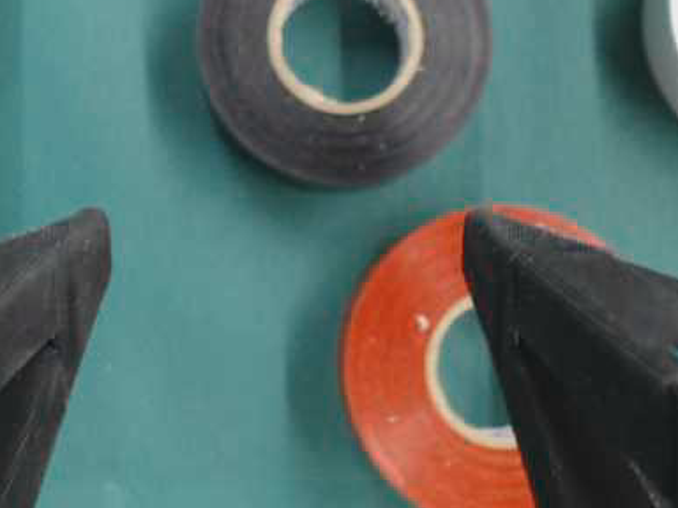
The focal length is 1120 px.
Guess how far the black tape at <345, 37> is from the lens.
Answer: 28 cm
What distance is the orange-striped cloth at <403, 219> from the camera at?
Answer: orange-striped cloth not found
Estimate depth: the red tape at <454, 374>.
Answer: 28 cm
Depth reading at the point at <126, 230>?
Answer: 27 cm
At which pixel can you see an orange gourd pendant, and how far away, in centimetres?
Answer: not in the image
